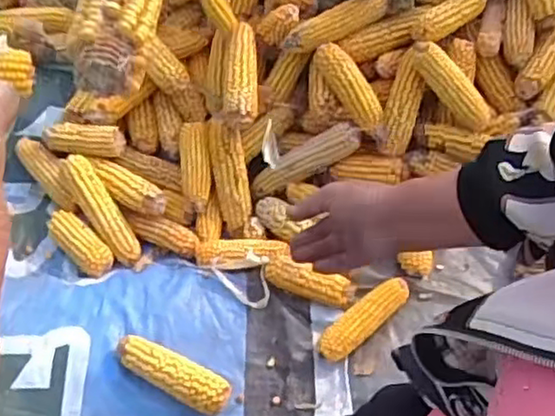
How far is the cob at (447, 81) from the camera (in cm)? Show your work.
Opposite edges: (416, 42), (484, 129)
Physical size ≈ 17.2 cm
Apparent size = √((484 − 416)² + (129 − 42)²) = 110 px
Focal length ≈ 660 px
Depth = focal length × physical size ÷ apparent size = 660 × 17.2 ÷ 110 = 103.2 cm
